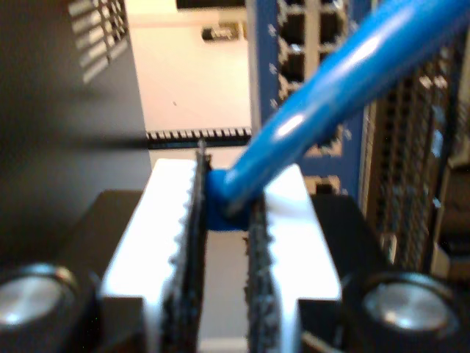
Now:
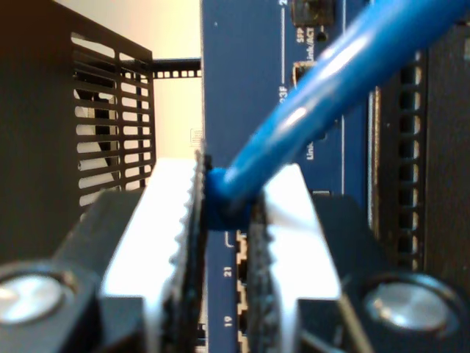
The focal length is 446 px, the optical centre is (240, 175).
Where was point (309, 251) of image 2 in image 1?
on the gripper
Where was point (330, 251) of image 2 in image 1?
on the gripper
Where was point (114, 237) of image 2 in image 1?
on the gripper
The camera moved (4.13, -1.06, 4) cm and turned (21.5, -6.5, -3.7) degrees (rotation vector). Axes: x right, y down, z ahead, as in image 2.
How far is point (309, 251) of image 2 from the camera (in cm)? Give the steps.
In image 1: it moves with the camera, so can't triangulate
Depth ≈ 7.7 cm
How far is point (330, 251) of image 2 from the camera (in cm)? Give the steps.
In image 1: it moves with the camera, so can't triangulate
Depth ≈ 7.7 cm
